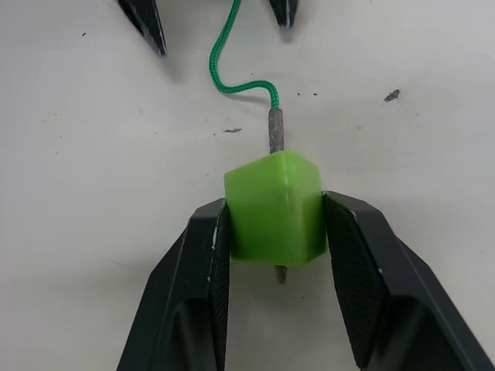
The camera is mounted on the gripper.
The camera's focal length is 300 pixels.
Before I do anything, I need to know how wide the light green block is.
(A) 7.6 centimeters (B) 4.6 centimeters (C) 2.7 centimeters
C

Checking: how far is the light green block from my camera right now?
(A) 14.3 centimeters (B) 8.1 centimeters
B

